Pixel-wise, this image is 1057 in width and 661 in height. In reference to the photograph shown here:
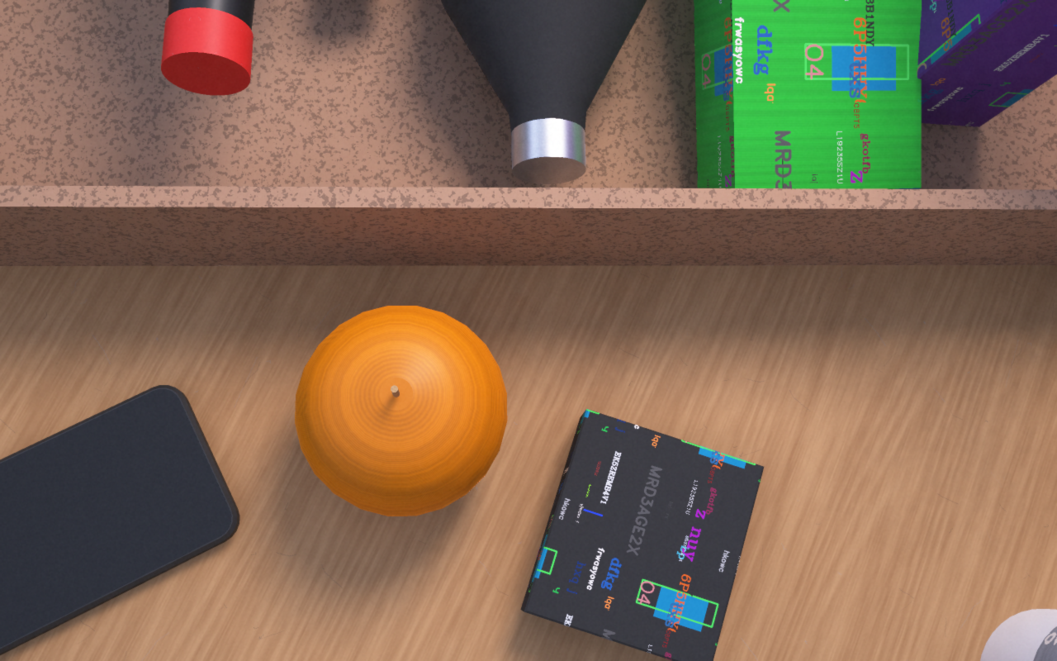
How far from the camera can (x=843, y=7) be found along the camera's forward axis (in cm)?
42.2

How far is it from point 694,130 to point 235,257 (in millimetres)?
212

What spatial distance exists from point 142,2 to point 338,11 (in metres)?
0.09

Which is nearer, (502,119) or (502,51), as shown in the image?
(502,51)

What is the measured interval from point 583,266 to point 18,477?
0.25 meters

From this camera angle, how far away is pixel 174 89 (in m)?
0.46

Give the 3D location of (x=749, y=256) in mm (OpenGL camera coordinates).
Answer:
(96, 32, -451)

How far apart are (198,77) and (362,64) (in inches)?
4.70

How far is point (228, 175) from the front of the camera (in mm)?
457

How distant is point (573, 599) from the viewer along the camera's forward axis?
40.1 centimetres

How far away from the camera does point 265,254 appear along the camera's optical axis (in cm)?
43.6

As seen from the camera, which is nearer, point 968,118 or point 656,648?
point 656,648

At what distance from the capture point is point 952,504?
0.45 m

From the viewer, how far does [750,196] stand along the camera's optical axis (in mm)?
392

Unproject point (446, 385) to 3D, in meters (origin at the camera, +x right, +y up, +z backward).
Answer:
(-0.029, -0.020, -0.371)

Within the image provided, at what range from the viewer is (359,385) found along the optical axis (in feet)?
1.21

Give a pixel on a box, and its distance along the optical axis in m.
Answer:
(643, 539), 0.408 m

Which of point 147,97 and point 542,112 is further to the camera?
point 147,97
